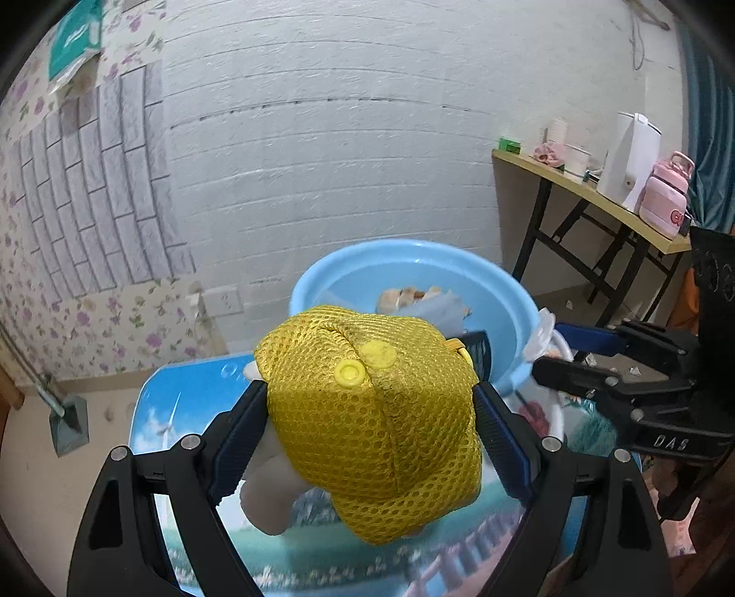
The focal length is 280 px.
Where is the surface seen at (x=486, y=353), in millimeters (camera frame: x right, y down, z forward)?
(119, 46, 266)

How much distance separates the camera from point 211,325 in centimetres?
79.4

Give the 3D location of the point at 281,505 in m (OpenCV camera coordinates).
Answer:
(-0.036, 0.082, 0.091)

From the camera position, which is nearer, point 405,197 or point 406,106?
point 406,106

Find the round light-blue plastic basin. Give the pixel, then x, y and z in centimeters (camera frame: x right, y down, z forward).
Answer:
[506,294], at (16.1, -1.5, 30.6)

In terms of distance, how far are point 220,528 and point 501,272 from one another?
1.147 ft

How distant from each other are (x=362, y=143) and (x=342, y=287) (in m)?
0.466

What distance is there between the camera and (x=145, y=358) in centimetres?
77.8

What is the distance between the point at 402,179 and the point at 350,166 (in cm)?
14.8

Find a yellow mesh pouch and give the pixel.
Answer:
(377, 413)

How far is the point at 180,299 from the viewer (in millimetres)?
700

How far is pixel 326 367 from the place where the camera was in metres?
0.098

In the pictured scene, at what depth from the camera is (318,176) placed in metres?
0.627

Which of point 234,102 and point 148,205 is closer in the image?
point 234,102

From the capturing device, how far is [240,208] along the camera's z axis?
61.3 cm

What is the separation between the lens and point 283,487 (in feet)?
0.299

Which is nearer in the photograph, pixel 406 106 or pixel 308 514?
pixel 308 514

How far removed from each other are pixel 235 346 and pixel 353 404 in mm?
914

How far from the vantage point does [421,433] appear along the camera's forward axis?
0.295 ft
